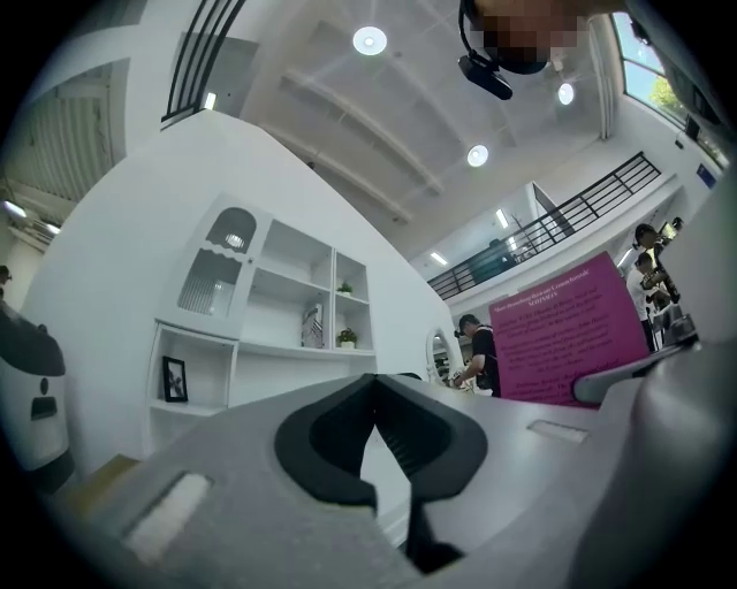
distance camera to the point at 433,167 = 14 ft
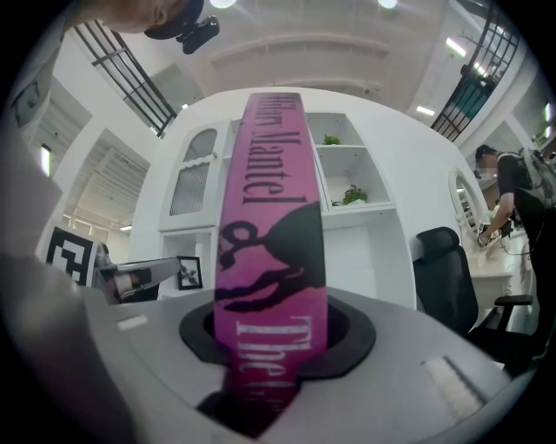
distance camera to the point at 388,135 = 3 ft
